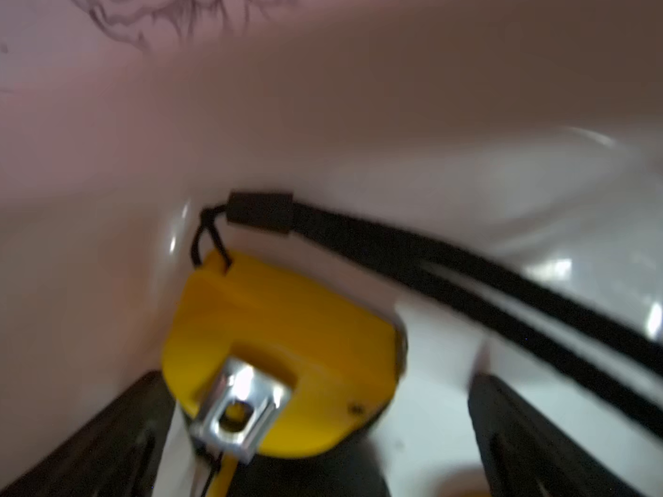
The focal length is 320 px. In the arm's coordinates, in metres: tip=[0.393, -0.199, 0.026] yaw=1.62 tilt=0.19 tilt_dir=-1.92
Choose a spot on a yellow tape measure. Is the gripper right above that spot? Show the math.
Yellow tape measure: at (278, 347)
Spot straight below the gripper: (328, 388)
Offset right in the picture ≈ -0.009 m
Offset up in the picture ≈ 0.027 m
Picture right, in the arm's axes = (cos(yaw), sin(yaw)) = (cos(1.62), sin(1.62)) = (-0.049, 0.999)
Picture up, in the arm's axes = (-sin(yaw), cos(yaw)) = (-0.999, -0.049)
Move = offset right · picture right + offset up · picture up = -0.009 · (-0.049, 0.999) + 0.027 · (-0.999, -0.049) = (-0.027, -0.010) m
Target = tip + move = (0.393, -0.199) + (-0.027, -0.010) = (0.366, -0.209) m
Distance to move = √((-0.027)² + (-0.010)²) = 0.029 m
Lined up (within 0.02 m)? 0.029 ≥ 0.02, so no
